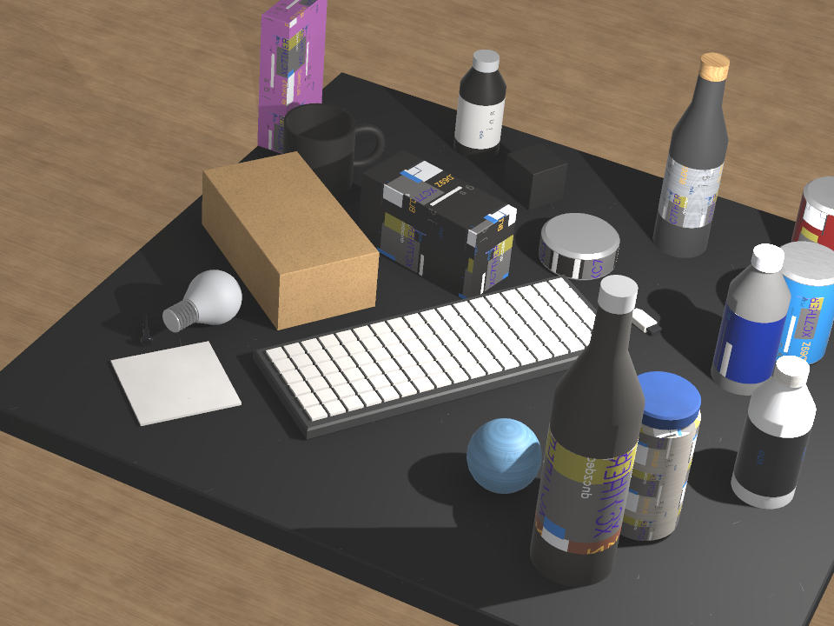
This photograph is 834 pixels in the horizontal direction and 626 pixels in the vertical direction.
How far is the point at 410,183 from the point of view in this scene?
2.005 m

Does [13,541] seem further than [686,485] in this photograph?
Yes

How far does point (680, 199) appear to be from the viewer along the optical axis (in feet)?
6.714

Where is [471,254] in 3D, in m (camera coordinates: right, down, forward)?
(0.056, -0.060, 1.959)

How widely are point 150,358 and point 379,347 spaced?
226mm

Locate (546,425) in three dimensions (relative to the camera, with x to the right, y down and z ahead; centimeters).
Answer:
(12.6, 10.9, 184.6)

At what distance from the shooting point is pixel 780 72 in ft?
12.575

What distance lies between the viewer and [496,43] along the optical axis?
3840mm

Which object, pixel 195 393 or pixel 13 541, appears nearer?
pixel 195 393

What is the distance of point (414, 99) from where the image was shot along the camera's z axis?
7.586 ft

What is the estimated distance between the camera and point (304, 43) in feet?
7.021

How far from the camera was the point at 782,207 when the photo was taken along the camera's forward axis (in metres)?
3.439

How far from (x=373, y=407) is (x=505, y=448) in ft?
0.537

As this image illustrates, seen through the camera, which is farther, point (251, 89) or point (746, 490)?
point (251, 89)

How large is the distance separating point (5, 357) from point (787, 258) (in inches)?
56.72

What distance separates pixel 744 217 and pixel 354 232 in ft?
1.584

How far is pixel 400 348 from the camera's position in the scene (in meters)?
1.897

